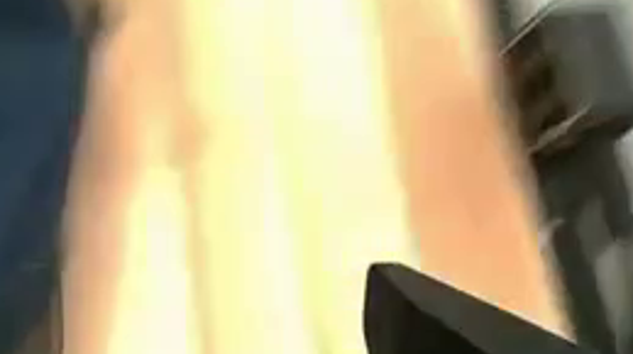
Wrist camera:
Find the distance between point (191,106) and the camera. In centimetres, please. About 32.0 centimetres.
Is point (524,333) nearer the camera than point (160,240) is? (yes/no) yes
Can you tell how far point (502,98) is from the camera (centimetres)? I'd say 34.6 centimetres.
